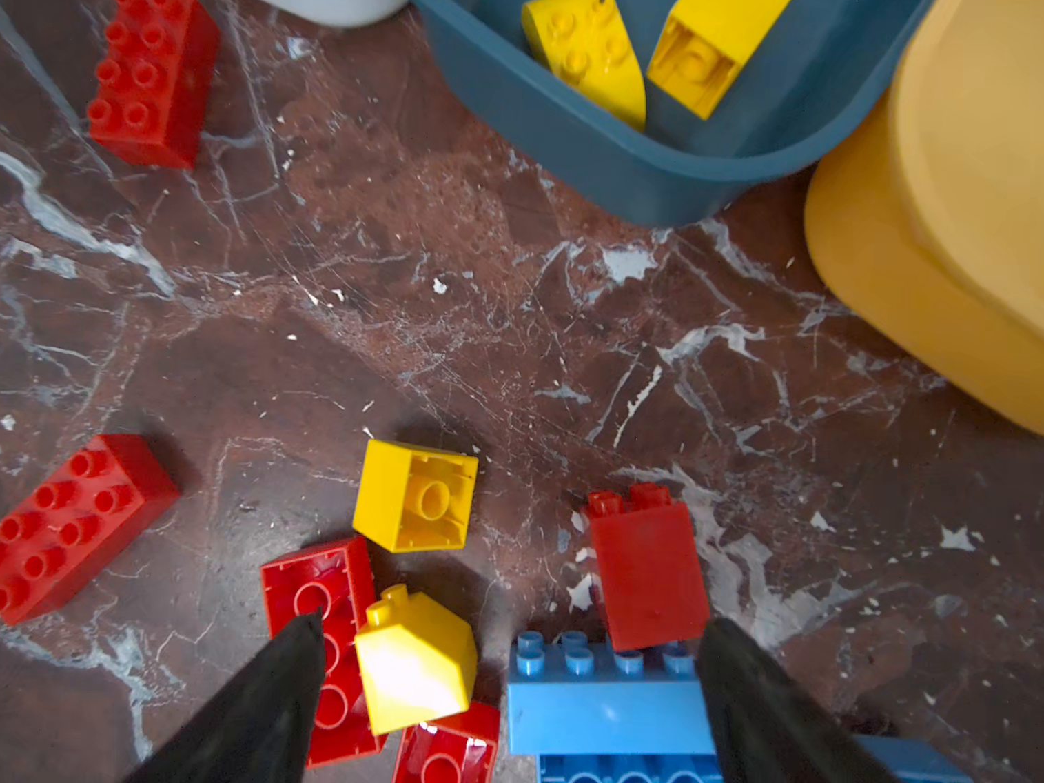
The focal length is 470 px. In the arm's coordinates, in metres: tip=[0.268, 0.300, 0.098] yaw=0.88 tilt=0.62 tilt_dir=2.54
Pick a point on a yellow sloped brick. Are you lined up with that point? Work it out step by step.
Yellow sloped brick: at (416, 661)
Spot straight below the gripper: (515, 547)
Offset right in the image ~ -0.030 m
Offset up in the image ~ -0.028 m
Image right, in the arm's axes = (cos(yaw), sin(yaw)) = (cos(0.88), sin(0.88)) = (0.637, 0.771)
Image up, in the arm's axes = (-sin(yaw), cos(yaw)) = (-0.771, 0.637)
Move = offset right * image right + offset up * image up = -0.030 * (0.637, 0.771) + (-0.028) * (-0.771, 0.637) = (0.002, -0.041) m
Goal = tip + move = (0.268, 0.300) + (0.002, -0.041) = (0.270, 0.259) m
Length of the move = sqrt(0.002**2 + (-0.041)**2) = 0.041 m
Lined up (within 0.02 m)? 0.041 >= 0.02, so no
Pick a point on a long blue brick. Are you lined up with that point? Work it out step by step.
Long blue brick: at (606, 701)
Spot straight below the gripper: (515, 547)
Offset right in the image ~ 0.029 m
Offset up in the image ~ -0.038 m
Image right, in the arm's axes = (cos(yaw), sin(yaw)) = (cos(0.88), sin(0.88)) = (0.637, 0.771)
Image up, in the arm's axes = (-sin(yaw), cos(yaw)) = (-0.771, 0.637)
Move = offset right * image right + offset up * image up = 0.029 * (0.637, 0.771) + (-0.038) * (-0.771, 0.637) = (0.048, -0.002) m
Goal = tip + move = (0.268, 0.300) + (0.048, -0.002) = (0.316, 0.298) m
Length of the move = sqrt(0.048**2 + (-0.002)**2) = 0.048 m
Lined up (within 0.02 m)? 0.048 >= 0.02, so no
